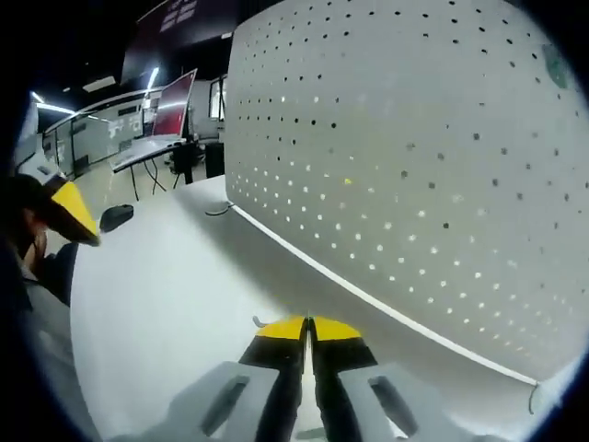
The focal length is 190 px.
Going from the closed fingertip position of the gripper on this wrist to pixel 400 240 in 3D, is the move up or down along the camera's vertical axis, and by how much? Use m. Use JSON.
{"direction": "up", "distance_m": 0.041}

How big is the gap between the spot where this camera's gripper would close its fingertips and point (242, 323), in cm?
10.2

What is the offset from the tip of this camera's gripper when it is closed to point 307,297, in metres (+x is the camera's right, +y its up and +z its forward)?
(-0.009, -0.029, 0.088)

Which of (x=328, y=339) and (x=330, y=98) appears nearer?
(x=328, y=339)

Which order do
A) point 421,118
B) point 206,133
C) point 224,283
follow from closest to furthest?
point 421,118 → point 224,283 → point 206,133

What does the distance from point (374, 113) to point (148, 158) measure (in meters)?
0.587

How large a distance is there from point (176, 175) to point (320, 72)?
3.506m

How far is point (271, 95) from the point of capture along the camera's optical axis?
0.677 feet

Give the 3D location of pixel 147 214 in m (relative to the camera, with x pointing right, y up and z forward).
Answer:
(-0.348, 0.026, 0.324)

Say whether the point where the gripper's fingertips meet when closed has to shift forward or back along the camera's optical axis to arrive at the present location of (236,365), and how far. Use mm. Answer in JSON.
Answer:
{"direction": "back", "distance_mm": 74}

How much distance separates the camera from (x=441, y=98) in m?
0.096

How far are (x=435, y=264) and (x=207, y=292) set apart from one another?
9.69 inches

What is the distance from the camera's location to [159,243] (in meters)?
0.256

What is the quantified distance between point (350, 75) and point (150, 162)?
4555 mm

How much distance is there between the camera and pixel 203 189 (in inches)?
17.65

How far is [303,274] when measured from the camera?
247mm

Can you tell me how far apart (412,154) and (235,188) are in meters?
0.306

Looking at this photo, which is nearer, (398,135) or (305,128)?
(398,135)

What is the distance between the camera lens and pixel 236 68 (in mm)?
230

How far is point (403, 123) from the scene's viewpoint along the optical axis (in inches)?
4.97

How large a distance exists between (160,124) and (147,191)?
230.7 centimetres

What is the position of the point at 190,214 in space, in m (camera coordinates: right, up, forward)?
(-0.231, 0.024, 0.344)

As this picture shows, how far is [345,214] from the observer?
7.86 inches

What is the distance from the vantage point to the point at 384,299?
20.0cm

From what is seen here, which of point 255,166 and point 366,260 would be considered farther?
point 255,166

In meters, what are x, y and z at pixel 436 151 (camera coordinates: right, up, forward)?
(0.101, 0.057, 0.117)

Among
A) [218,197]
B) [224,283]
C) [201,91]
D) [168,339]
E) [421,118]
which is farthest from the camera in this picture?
[201,91]
